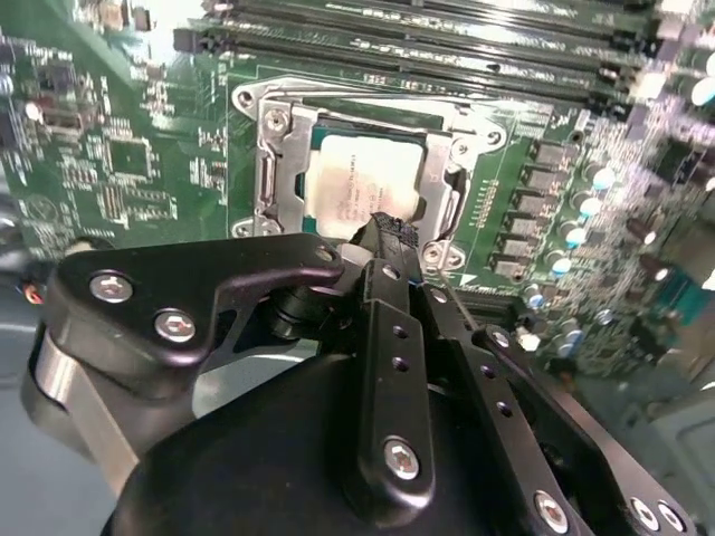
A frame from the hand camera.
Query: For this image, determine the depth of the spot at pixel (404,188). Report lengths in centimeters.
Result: 17.1 cm.
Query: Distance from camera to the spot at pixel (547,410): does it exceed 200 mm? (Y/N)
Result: N.
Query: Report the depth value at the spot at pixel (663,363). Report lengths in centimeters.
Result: Roughly 20.1 cm from the viewpoint.
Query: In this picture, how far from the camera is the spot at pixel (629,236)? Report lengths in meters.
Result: Approximately 0.193 m.
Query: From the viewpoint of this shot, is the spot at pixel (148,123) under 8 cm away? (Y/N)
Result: N.
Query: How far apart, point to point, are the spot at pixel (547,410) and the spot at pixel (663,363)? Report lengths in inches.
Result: About 5.5 in apart.
